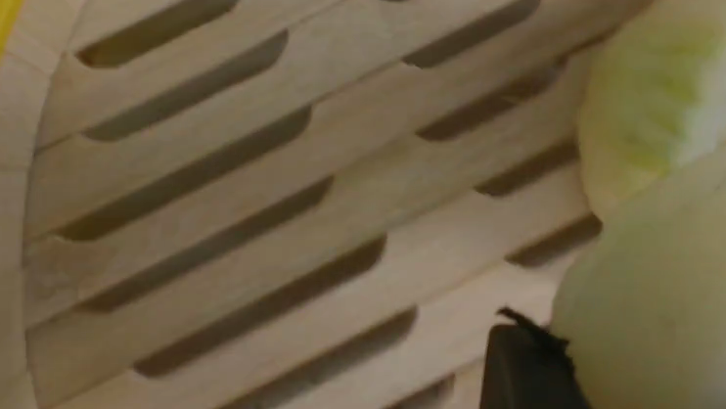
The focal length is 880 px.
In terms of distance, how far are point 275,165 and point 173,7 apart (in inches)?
1.40

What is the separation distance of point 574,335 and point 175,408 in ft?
0.253

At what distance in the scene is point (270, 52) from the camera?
16.6cm

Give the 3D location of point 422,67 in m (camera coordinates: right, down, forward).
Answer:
(0.011, -0.026, 0.169)

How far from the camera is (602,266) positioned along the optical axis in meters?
0.122

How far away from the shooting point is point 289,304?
0.541 feet

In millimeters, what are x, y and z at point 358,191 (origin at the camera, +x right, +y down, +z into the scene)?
(-1, -2, 167)

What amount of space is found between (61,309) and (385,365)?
6.1 centimetres

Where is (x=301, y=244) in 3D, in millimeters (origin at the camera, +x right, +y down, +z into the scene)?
(-11, 7, 165)

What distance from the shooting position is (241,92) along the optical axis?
0.165 metres

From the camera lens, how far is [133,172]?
0.531ft

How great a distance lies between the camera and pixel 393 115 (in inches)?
6.60

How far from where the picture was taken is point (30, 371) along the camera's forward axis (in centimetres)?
15.8

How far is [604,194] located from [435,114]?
3.3 cm

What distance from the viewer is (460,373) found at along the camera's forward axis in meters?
0.169

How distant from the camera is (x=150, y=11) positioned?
16.3 cm

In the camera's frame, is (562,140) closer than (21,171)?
No

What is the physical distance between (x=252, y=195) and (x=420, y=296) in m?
0.037

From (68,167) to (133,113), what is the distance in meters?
0.016
